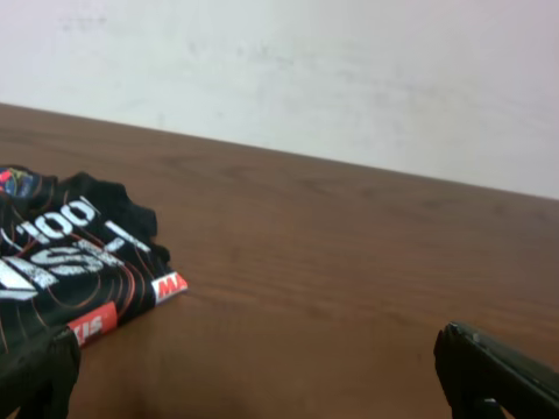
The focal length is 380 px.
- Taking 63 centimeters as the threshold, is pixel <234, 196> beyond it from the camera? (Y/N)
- N.
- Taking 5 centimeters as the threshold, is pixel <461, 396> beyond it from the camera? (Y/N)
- Y.
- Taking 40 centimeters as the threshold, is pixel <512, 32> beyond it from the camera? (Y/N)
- Y.
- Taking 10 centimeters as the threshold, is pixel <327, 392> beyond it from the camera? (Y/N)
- Y.
